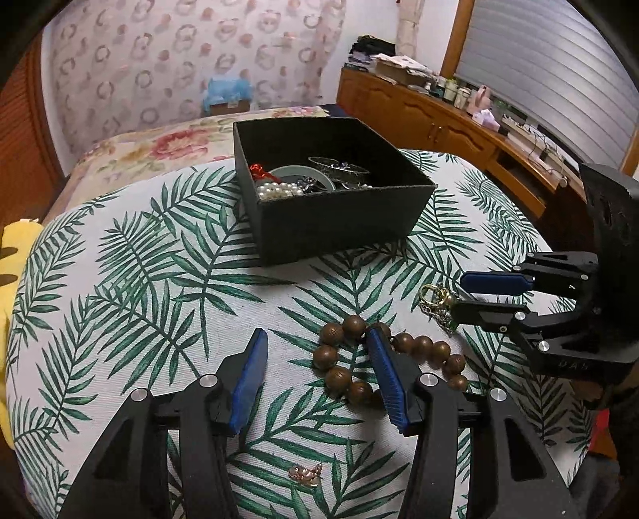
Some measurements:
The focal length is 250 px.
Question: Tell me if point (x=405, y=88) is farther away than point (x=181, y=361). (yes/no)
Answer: Yes.

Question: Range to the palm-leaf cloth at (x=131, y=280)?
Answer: It's about 13.9 cm away.

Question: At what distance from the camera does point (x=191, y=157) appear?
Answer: Somewhere near 74.7 cm.

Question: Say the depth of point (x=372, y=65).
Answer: Approximately 137.1 cm.

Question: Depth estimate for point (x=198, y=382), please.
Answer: 7.3 cm or so.

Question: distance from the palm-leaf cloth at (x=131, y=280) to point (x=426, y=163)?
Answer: approx 36.8 cm

